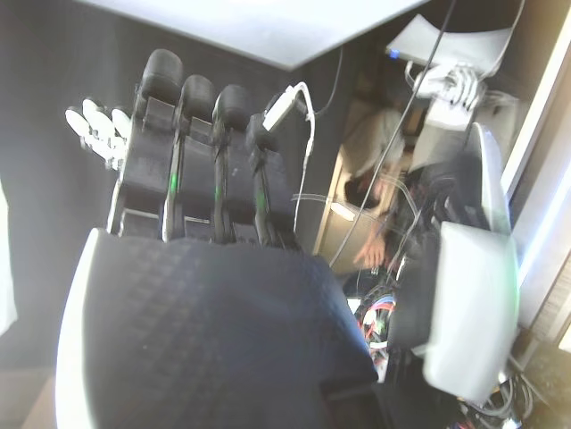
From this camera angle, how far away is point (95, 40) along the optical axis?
0.665m

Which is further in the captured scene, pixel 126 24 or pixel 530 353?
pixel 126 24

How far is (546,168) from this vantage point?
0.376m

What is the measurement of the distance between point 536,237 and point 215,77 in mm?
807

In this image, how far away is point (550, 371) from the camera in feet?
1.128

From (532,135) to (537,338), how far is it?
270 millimetres

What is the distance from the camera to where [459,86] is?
0.834 meters

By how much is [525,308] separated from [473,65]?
29.48 inches

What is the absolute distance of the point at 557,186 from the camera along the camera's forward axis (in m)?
0.362

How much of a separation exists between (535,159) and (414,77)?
740 mm

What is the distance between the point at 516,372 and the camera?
293 millimetres

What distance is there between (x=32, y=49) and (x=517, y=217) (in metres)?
0.956

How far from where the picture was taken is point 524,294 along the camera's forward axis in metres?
0.385

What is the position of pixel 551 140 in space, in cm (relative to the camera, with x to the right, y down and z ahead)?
(33.4, -12.4, 37.4)

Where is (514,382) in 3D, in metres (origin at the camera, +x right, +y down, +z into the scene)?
(0.221, 0.148, 0.290)

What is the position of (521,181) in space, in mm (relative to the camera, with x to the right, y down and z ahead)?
(316, -75, 406)

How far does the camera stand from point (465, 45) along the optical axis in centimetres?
76.7

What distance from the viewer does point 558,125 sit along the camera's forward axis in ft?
1.216

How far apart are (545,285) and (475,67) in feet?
2.415
